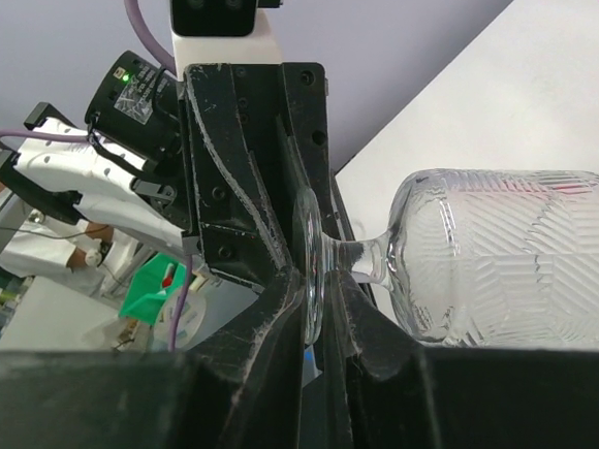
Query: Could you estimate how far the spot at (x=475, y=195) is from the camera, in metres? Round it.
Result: 0.16 metres
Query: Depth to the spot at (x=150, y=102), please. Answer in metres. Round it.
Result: 0.28 metres
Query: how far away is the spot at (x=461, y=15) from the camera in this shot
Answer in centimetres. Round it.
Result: 67 centimetres
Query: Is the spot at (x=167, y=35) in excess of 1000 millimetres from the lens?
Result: no
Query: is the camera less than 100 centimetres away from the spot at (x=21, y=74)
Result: yes
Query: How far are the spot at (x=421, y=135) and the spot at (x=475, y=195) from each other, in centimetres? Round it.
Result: 47 centimetres
